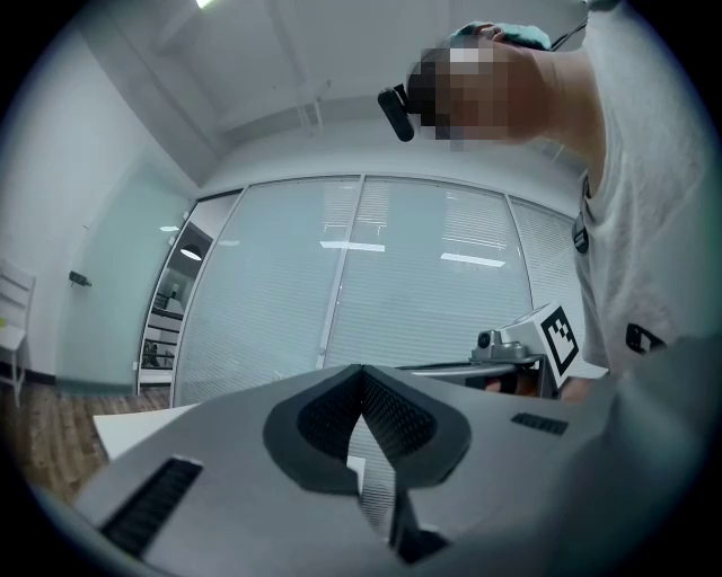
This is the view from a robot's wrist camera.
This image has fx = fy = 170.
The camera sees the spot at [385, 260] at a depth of 91.9cm.
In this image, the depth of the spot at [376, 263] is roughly 91.9cm.
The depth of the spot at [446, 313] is 79.3cm.
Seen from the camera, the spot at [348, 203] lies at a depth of 109.1cm.
